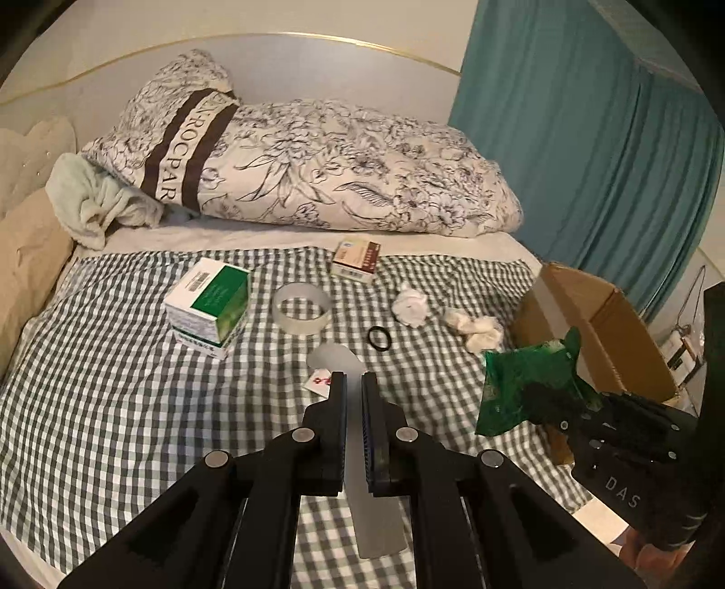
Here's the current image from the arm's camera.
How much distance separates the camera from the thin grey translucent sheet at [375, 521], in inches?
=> 3.3 in, roughly.
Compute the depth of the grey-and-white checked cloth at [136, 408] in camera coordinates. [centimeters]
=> About 23.0 cm from the camera.
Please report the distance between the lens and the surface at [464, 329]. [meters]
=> 0.392 m, roughly.
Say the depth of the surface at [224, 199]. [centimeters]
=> Roughly 44.6 cm from the viewpoint.
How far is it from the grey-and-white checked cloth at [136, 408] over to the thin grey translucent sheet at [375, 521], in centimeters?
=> I'd say 29.2 cm.
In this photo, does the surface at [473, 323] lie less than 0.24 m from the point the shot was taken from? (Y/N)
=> N.
